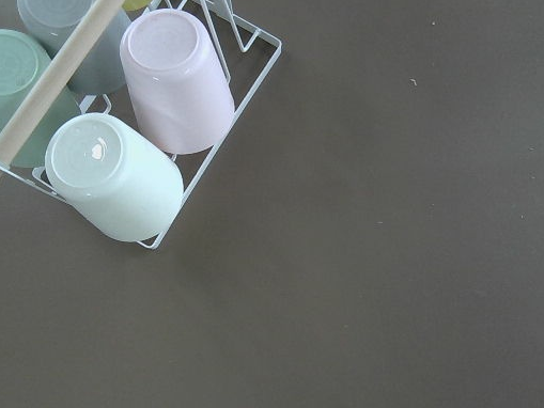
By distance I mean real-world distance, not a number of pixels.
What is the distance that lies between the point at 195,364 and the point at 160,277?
8.1 centimetres

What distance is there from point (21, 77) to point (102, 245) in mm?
181

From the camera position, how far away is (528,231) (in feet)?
1.472

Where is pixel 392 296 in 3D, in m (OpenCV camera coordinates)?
(0.105, 0.081, 0.437)

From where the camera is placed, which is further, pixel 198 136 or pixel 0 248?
pixel 0 248

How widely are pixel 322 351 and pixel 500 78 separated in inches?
11.90

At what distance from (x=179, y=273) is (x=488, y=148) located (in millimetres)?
303

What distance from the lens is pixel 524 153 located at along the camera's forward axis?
0.461m

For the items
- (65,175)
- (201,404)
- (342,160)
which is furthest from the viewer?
(342,160)

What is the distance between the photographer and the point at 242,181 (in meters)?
0.455

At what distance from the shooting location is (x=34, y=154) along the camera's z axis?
0.360 meters

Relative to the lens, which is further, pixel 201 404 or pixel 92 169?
pixel 201 404

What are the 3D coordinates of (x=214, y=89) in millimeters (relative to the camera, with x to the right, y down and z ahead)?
(-38, -77, 330)

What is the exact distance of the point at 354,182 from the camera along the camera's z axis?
455mm

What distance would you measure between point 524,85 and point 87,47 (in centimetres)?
38.9

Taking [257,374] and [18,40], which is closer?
[18,40]

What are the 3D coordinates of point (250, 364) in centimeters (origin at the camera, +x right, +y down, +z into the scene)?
(-1.8, 13.8, 42.6)

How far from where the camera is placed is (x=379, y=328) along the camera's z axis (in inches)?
17.02

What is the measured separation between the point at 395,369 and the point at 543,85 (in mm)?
295

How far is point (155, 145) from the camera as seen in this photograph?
366 mm

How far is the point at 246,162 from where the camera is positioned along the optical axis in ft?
1.501

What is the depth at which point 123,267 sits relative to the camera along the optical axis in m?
0.440

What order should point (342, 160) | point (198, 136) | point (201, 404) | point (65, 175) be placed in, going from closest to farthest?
point (65, 175) < point (198, 136) < point (201, 404) < point (342, 160)
